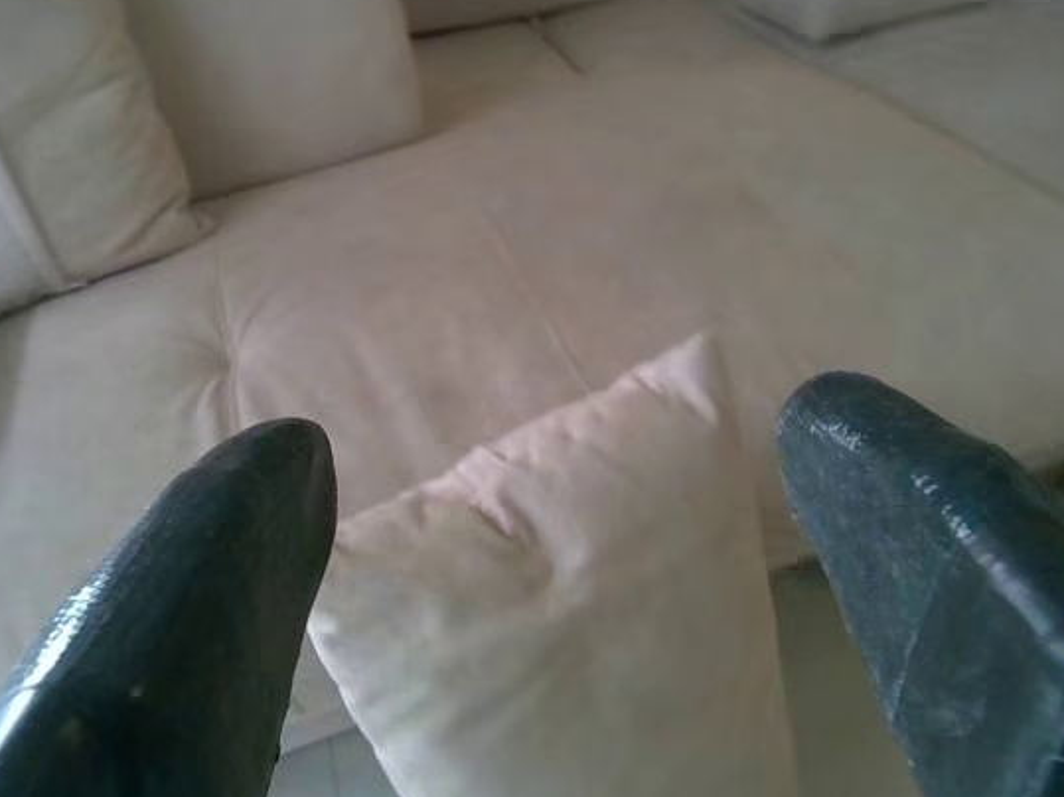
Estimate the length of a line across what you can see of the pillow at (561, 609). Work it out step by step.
Physical size ≈ 26.5 cm
Edge pixels: (317, 650), (765, 575)
Size in pixels = √((765 - 317)² + (650 - 575)²) = 454 px
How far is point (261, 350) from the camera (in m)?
0.745
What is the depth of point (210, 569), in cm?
6.7
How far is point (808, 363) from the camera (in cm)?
68.3
